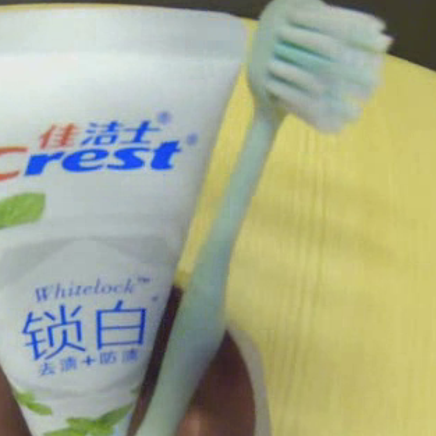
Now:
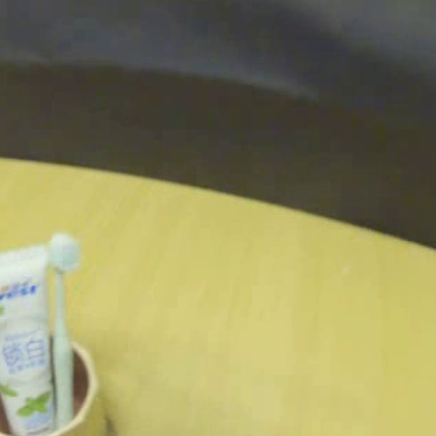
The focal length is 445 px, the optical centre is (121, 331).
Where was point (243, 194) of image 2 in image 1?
out of view
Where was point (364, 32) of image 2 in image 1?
out of view
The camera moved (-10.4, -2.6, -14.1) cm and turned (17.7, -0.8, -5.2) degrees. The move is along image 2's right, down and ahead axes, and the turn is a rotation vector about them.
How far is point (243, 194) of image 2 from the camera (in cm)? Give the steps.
Same point in image 1: out of view, so can't triangulate
Estimated depth ≈ 47.4 cm
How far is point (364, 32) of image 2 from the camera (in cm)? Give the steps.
Same point in image 1: out of view, so can't triangulate
Estimated depth ≈ 24.0 cm
